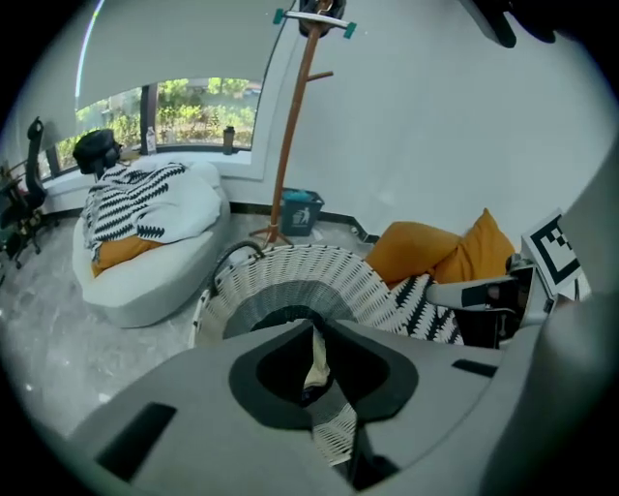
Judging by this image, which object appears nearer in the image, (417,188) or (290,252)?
(290,252)

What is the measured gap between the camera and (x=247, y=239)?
2.840 feet

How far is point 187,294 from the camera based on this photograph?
1.408ft

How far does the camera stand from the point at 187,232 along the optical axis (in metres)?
0.418

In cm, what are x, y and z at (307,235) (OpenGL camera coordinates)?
(-3.5, 8.5, -101.3)

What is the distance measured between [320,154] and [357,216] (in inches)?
24.60

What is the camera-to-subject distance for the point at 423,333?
28.2 centimetres

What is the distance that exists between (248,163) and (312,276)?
0.857 meters

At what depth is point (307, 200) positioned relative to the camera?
852mm

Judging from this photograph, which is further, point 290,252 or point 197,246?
point 197,246

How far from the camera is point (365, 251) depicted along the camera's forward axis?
1.089m

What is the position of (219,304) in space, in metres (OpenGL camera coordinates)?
(-0.176, -0.108, -0.240)

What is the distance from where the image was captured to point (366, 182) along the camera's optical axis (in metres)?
1.046

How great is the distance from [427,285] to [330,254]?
34.8 cm

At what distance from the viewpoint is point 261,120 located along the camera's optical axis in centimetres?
66.1

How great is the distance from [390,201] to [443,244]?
74.6 centimetres

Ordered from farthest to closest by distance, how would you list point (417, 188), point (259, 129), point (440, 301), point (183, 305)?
point (417, 188) > point (259, 129) > point (183, 305) > point (440, 301)

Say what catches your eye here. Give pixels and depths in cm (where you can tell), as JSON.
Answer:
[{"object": "wooden coat stand", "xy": [291, 126], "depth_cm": 40.6}, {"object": "basket", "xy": [291, 275], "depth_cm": 40.1}, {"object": "garment", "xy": [315, 363]}]
